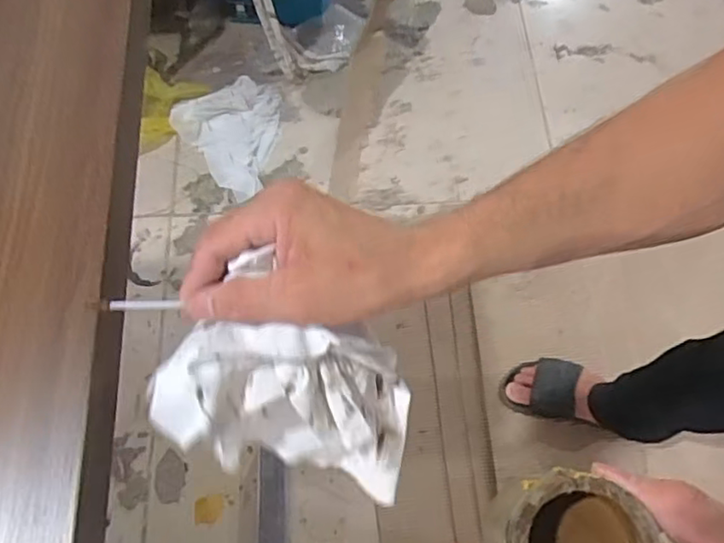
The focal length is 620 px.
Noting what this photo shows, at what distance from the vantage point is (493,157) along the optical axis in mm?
1393

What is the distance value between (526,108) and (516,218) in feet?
4.01

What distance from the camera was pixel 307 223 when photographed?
1.033ft

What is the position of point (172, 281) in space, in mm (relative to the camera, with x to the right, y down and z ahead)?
(-382, 20, 1240)

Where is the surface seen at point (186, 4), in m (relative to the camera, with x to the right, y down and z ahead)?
(-0.434, -0.659, 1.514)

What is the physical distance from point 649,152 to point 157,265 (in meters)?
1.08

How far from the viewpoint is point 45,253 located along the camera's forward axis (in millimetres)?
700

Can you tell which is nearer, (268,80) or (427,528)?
(427,528)

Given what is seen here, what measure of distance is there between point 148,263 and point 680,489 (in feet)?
3.82

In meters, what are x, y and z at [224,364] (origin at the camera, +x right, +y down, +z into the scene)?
(-0.073, 0.049, 0.325)

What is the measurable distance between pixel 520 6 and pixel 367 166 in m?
0.63

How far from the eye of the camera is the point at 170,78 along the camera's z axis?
1.40 meters

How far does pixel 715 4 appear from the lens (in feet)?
5.16

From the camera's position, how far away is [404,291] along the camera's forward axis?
0.32 meters

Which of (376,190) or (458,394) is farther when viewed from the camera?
(376,190)

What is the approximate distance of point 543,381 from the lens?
1122 millimetres

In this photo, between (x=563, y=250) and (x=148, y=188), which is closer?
(x=563, y=250)

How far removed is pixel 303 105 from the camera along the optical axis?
1419 mm

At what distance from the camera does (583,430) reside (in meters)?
1.11

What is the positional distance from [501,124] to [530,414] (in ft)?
2.19

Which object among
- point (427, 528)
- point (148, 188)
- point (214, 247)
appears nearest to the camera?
point (214, 247)

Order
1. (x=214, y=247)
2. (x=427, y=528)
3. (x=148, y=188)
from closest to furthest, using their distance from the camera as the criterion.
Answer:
1. (x=214, y=247)
2. (x=427, y=528)
3. (x=148, y=188)

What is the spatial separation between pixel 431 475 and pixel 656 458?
0.38m
